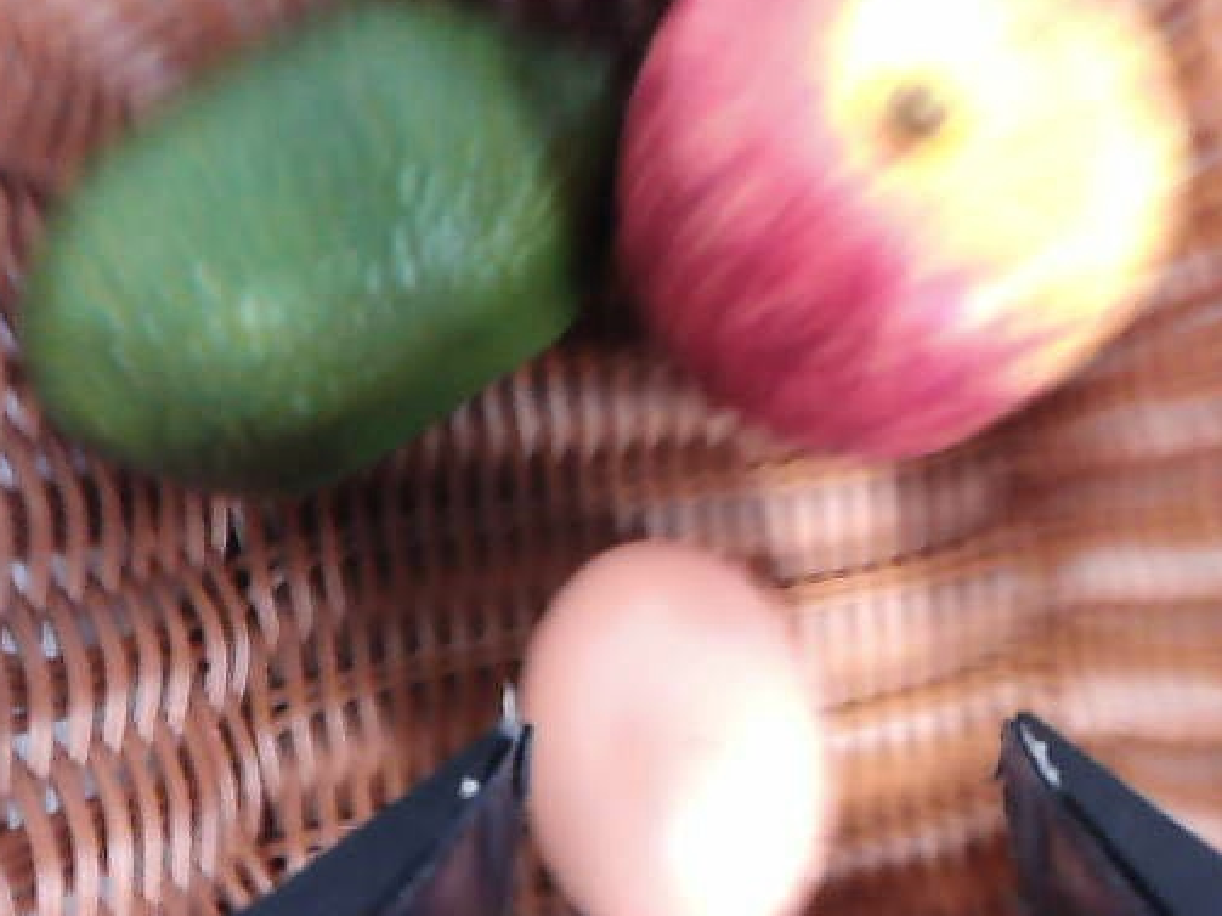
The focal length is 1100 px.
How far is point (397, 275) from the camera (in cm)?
13.4
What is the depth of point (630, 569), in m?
0.153
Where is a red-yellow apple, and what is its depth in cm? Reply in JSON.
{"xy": [904, 142], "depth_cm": 12.3}
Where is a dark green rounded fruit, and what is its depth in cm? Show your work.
Pixel: (343, 234)
Opposite edges: (55, 427), (603, 61)
Size in pixels = √((603 - 55)² + (427 - 61)²) = 659 px
True size ≈ 8.5 cm
Depth = focal length · true size / size in pixels = 1100 · 8.5 / 659 = 14.2 cm
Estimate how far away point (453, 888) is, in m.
0.099
